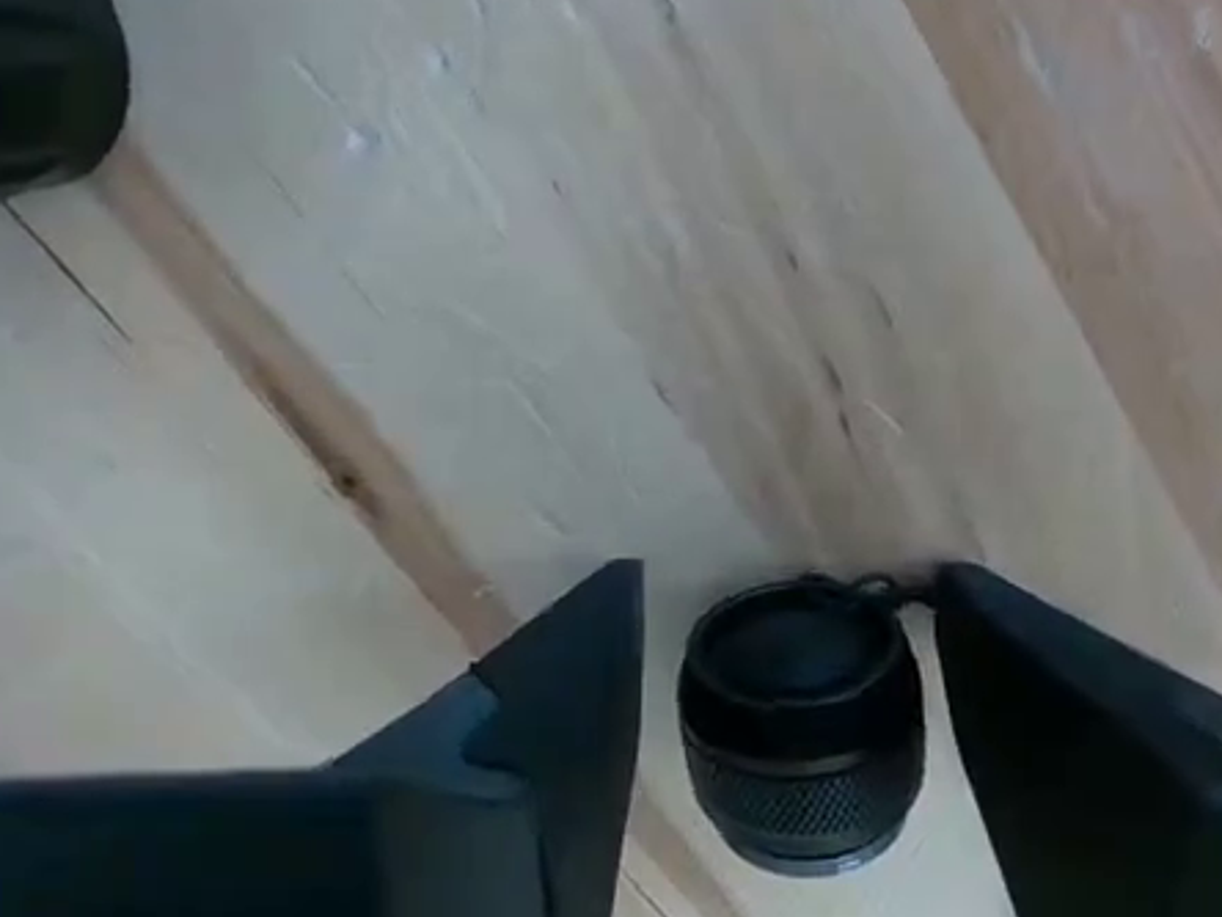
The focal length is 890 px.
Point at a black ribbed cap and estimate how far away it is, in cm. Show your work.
Position in the image: (796, 731)
Edges: (800, 576), (800, 874)
Apparent span = 874 - 576 = 298 px
Actual span ≈ 3.7 cm
Distance from the camera = focal length · actual span / apparent span = 890 · 3.7 / 298 = 11.1 cm
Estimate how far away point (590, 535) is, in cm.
12.6
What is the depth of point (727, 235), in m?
0.109
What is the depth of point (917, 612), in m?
0.122
